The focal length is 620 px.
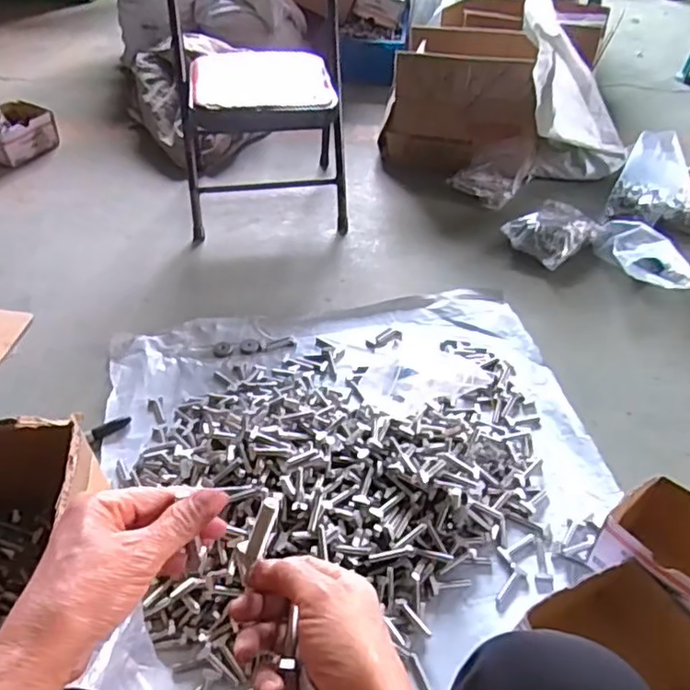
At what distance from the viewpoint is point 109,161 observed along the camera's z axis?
5.119 feet

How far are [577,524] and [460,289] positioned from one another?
0.51 m

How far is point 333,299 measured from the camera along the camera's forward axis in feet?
3.78

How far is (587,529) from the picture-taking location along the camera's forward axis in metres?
0.80

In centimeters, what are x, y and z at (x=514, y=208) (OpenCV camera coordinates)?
(38.7, -31.1, 140.4)

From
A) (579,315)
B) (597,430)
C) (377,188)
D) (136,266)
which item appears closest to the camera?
(597,430)

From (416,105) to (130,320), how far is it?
0.83 m

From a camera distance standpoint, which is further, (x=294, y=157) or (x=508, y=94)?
(x=294, y=157)

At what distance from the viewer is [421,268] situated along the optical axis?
1233 millimetres

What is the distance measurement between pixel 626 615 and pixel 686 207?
956 mm

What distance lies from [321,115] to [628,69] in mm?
1450

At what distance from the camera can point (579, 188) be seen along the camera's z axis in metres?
1.56

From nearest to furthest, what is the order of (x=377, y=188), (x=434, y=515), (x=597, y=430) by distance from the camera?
(x=434, y=515)
(x=597, y=430)
(x=377, y=188)

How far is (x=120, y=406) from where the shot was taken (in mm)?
961

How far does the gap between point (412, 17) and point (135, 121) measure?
2.926 ft

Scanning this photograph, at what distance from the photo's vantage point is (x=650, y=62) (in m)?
2.10

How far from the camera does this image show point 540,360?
1040mm

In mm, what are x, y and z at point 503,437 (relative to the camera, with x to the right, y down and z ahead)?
(233, 136, 904)

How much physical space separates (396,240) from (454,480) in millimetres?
659

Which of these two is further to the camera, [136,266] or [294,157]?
[294,157]

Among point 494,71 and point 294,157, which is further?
point 294,157

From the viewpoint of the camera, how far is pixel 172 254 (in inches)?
50.65

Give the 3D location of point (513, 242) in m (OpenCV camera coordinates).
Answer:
(0.344, -0.209, 1.255)
